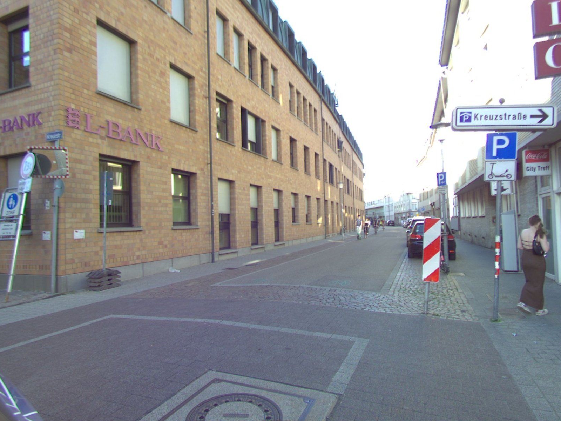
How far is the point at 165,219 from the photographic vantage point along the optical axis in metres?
12.0

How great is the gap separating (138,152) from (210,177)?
3.90 m

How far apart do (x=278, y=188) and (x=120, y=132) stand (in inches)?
479

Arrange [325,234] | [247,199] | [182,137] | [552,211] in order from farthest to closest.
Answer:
[325,234]
[247,199]
[182,137]
[552,211]

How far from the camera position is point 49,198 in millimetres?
8666

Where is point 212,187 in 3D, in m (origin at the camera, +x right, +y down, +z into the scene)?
(-2.81, -0.92, 14.39)

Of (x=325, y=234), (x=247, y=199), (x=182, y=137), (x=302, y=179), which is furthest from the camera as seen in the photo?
(x=325, y=234)

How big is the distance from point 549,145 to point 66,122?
452 inches

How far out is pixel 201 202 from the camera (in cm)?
1397

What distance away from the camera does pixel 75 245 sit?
8.87 meters

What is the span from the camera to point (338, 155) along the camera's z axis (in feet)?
136

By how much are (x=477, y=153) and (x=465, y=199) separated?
351 inches

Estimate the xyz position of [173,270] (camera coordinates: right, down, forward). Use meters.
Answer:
(-3.69, 1.99, 12.00)

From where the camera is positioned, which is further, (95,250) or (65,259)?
(95,250)

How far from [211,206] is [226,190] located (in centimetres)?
223

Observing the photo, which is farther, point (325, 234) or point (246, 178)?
point (325, 234)

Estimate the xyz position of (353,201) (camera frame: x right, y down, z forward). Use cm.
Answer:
(1100, -132, 5268)

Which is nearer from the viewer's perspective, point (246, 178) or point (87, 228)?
point (87, 228)

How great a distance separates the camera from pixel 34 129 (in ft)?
29.3

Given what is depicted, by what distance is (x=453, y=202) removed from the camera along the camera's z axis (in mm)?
28918

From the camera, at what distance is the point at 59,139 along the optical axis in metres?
8.53

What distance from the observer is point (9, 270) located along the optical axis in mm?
9194

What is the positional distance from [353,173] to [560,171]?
158ft
